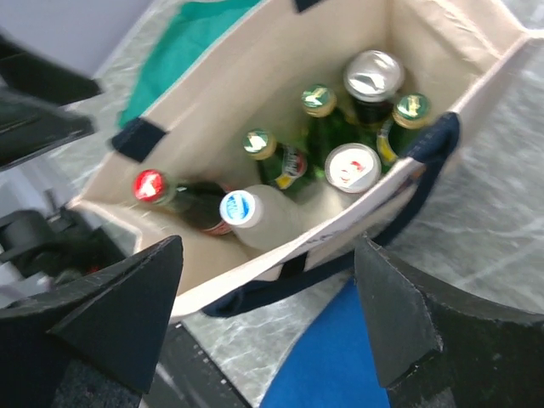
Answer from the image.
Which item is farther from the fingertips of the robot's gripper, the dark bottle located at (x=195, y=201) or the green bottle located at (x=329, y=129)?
The green bottle.

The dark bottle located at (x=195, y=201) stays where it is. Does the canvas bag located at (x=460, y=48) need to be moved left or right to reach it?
Left.

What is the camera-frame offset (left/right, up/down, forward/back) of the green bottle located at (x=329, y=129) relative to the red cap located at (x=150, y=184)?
Right: 6.1 inches; up: 2.4 inches; forward: 3.2 inches.

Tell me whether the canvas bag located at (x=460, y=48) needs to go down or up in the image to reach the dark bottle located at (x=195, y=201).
Down.

